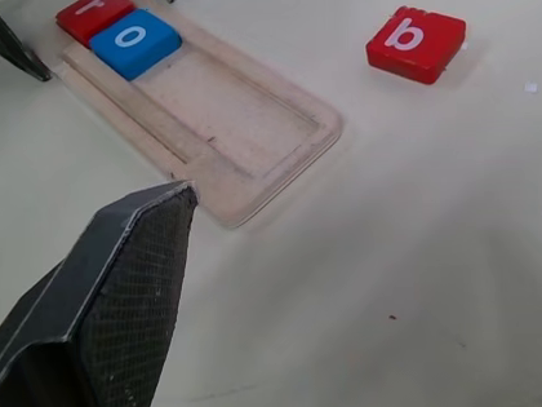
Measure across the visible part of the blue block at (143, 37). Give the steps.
Physical span ≈ 3.2 cm
Opposite edges: (107, 62), (165, 23)
Span in pixels = sqrt((165 - 107)^2 + (62 - 23)^2) = 70 px
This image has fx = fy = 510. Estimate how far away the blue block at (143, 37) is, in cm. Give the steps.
Distance from the camera = focal length * physical span / span in pixels = 510 * 3.2 / 70 = 23.3 cm
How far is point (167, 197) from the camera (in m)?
0.088
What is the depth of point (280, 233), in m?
0.163
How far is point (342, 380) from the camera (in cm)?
13.3
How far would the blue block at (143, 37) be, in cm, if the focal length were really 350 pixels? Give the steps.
Distance from the camera = focal length * physical span / span in pixels = 350 * 3.2 / 70 = 16.0 cm
